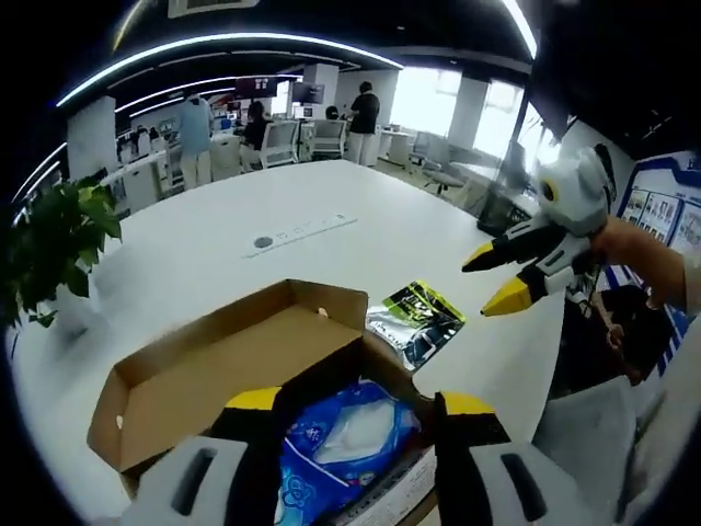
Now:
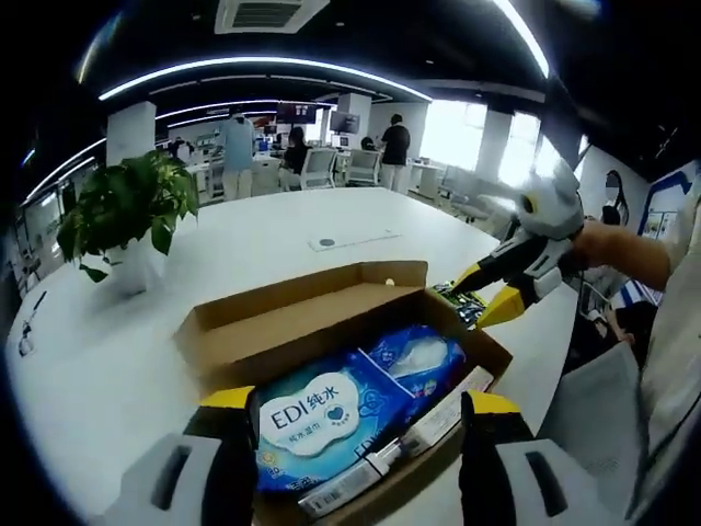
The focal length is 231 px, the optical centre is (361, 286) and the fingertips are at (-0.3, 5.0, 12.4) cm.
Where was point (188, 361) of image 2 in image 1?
[104, 457]
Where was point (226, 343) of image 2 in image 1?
[142, 421]
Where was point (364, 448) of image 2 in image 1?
out of view
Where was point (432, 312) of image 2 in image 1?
[375, 367]
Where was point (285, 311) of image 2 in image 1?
[210, 354]
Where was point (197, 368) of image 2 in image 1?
[114, 466]
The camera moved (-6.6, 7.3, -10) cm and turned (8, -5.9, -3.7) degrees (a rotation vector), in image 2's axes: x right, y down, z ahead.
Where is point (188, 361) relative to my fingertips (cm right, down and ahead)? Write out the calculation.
In image 1: (104, 457)
Lens distortion: too large to triangulate
Depth by eye ≈ 15.5 cm
Right of the camera ≈ -15.3 cm
Down from the camera ≈ 6.6 cm
Offset = (right, down, depth) - fingertips = (-15.3, 6.6, 15.5) - (-0.3, 5.0, 12.4) = (-15.0, 1.6, 3.1) cm
Between the fingers? no
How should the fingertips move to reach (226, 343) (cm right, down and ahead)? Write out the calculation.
In image 1: (142, 421)
Lens distortion: too large to triangulate
Depth by eye ≈ 22.1 cm
Right of the camera ≈ -15.1 cm
Down from the camera ≈ 6.3 cm
Offset = (right, down, depth) - fingertips = (-15.1, 6.3, 22.1) - (-0.3, 5.0, 12.4) = (-14.8, 1.3, 9.7) cm
Between the fingers? no
